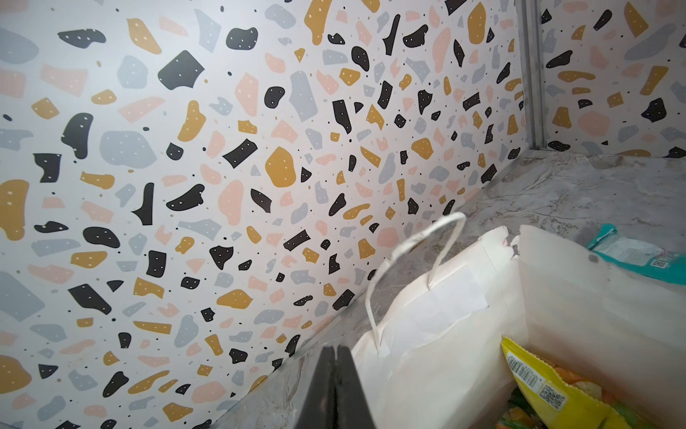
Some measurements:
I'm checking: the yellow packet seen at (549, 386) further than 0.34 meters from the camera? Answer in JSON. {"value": false}
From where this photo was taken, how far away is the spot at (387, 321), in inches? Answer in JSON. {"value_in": 7.2}
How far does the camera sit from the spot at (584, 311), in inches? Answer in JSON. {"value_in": 7.5}
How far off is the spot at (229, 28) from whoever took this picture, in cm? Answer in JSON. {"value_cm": 33.6}
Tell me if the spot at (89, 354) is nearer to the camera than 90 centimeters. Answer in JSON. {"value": true}
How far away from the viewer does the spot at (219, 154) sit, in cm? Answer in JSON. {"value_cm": 37.7}
